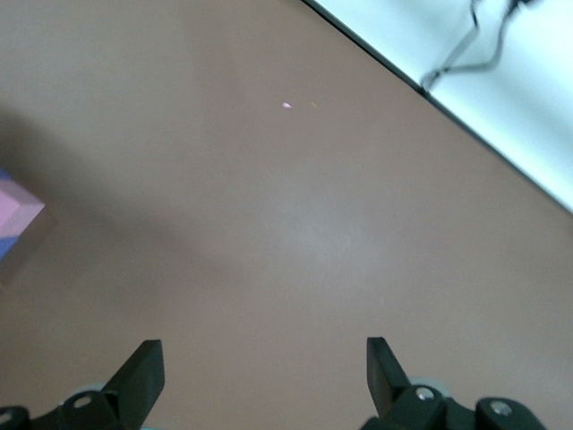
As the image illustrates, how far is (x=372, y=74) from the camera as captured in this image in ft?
1.936

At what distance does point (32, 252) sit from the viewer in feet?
1.706

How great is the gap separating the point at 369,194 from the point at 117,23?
0.484 m

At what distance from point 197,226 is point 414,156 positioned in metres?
0.388

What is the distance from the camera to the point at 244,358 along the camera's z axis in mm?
565

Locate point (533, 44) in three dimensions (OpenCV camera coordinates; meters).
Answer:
(0.336, -0.237, 0.472)

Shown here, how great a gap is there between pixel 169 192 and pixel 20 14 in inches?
13.30

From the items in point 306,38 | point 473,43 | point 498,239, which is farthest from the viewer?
point 498,239

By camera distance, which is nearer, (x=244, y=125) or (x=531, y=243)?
(x=244, y=125)

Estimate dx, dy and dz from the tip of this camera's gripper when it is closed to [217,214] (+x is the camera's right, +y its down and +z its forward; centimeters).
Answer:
(-10.4, -6.3, 39.4)

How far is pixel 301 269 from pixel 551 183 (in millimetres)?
488

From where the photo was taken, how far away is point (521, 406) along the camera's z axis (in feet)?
0.311

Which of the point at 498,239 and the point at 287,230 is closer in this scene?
the point at 287,230

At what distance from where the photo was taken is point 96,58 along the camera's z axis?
52.8cm

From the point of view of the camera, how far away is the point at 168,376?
1.799ft

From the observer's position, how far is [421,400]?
0.330ft

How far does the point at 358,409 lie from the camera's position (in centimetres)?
59.3

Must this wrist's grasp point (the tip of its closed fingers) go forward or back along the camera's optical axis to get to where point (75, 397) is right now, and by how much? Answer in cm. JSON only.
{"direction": "back", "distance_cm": 6.1}

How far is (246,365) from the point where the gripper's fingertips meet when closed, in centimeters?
44.6

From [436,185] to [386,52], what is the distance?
247 mm

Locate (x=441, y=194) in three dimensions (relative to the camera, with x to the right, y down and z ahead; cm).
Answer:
(27.0, -3.8, 61.0)

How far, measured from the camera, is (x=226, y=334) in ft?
1.841

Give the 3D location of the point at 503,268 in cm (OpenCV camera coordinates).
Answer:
(39.3, 9.5, 62.9)

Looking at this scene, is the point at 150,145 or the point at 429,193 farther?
the point at 429,193

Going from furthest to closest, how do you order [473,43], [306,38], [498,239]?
[498,239] → [306,38] → [473,43]

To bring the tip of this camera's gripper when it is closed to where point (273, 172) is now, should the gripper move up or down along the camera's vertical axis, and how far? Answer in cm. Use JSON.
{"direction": "up", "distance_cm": 13.2}

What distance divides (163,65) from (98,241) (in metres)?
0.293
